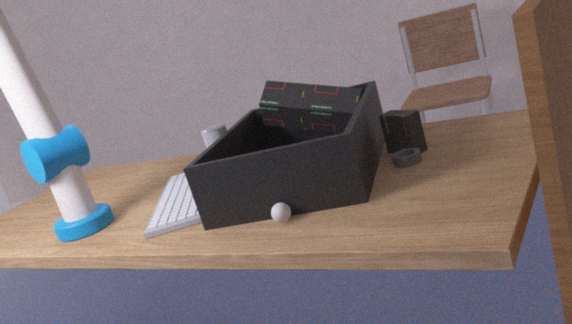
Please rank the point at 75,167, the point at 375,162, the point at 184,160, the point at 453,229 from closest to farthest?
the point at 453,229
the point at 375,162
the point at 75,167
the point at 184,160

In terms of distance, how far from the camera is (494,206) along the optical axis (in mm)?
801

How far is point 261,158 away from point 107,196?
2.183 feet

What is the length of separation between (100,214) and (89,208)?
31mm

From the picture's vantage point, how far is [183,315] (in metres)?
2.538

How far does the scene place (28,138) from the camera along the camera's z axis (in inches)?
46.47

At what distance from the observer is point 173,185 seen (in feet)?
4.373

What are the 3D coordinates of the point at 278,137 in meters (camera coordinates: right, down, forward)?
(-0.018, -0.058, 1.364)

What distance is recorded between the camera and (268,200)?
987 millimetres

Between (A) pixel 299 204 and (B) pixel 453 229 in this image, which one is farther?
(A) pixel 299 204

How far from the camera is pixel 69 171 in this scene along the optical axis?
1.193 meters

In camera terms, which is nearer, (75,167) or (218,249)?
(218,249)

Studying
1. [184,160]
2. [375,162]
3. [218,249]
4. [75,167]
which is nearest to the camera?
[218,249]

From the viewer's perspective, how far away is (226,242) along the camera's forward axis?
957 mm

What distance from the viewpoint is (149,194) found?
137.9 cm

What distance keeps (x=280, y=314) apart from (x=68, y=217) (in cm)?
128.2

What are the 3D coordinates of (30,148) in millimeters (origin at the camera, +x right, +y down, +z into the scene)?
(-508, -26, 1154)

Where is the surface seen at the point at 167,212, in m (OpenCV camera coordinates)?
(-0.234, 0.100, 1.145)

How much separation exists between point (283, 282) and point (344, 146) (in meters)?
1.735

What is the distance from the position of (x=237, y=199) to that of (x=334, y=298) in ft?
4.661

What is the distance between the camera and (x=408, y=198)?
36.05 inches

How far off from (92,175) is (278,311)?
0.973 meters
